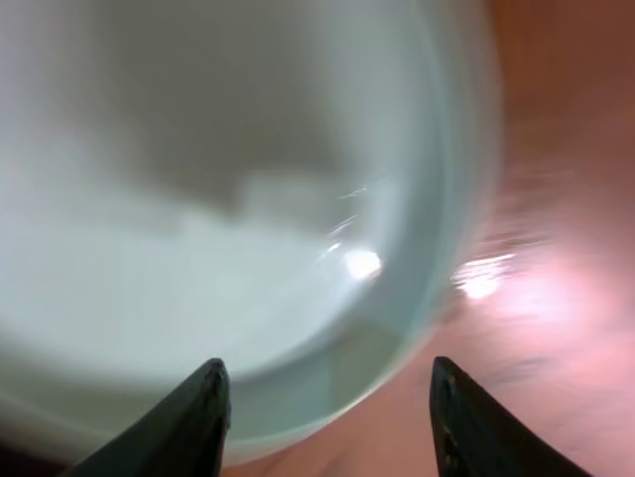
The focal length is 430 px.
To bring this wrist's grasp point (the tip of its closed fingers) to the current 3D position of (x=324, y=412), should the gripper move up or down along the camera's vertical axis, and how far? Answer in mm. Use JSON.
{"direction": "down", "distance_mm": 29}

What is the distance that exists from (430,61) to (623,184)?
65 mm

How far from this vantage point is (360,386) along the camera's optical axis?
0.152 metres

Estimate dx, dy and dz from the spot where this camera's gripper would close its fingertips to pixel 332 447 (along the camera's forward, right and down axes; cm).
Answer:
(6.9, 0.5, 4.5)

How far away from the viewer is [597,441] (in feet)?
0.507

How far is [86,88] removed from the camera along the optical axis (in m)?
0.121

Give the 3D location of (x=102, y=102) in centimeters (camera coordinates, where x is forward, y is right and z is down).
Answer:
(12.2, -6.1, -3.9)

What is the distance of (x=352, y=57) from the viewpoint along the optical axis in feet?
0.371

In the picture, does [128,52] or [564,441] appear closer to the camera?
[128,52]

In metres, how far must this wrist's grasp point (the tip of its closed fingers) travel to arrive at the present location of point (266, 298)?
0.052

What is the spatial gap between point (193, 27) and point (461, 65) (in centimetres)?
7.1

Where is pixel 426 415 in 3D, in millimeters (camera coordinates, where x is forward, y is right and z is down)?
(156, 40, 64)

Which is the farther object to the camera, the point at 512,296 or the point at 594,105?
the point at 512,296

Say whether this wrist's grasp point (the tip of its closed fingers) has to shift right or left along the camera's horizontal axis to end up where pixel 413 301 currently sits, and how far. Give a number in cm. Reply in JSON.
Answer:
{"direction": "right", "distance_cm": 3.0}

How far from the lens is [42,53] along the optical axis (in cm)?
11.8

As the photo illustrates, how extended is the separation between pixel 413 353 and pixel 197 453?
0.087m

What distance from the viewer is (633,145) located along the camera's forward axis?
0.376 feet

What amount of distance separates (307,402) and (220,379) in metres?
0.075

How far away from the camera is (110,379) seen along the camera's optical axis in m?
0.156

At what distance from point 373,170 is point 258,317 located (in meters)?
0.062

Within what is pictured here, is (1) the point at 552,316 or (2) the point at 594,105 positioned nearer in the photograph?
(2) the point at 594,105

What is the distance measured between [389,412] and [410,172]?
0.089 metres

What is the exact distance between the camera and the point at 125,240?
137 mm

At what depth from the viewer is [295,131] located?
12.1cm

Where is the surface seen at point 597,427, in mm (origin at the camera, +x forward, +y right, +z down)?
(152, 101, 68)
